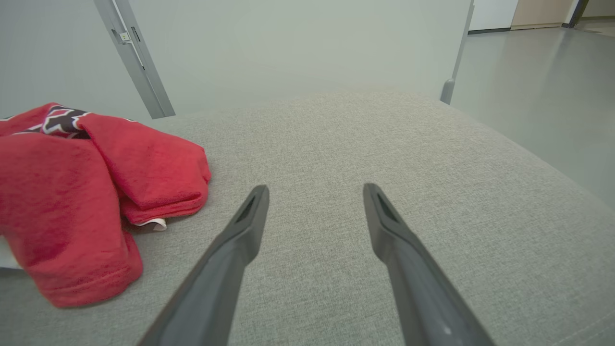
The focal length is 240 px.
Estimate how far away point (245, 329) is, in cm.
15.6
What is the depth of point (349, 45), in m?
0.723
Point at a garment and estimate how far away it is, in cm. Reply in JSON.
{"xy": [62, 192], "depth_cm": 16.1}
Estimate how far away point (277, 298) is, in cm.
16.9
